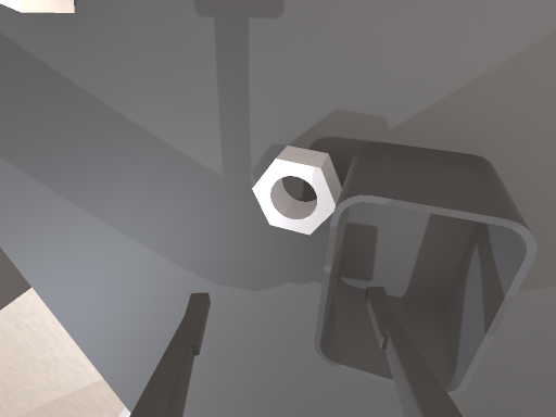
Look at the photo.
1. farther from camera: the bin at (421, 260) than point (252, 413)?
no
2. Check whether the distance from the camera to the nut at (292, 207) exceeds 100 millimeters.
yes
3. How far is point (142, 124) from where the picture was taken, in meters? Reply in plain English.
The camera sees point (142, 124) at a depth of 0.204 meters.
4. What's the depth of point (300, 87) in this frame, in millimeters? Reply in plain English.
The depth of point (300, 87) is 165 millimeters.
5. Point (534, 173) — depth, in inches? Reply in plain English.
Along the camera's viewing axis, point (534, 173) is 5.9 inches out.
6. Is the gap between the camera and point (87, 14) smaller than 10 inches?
yes
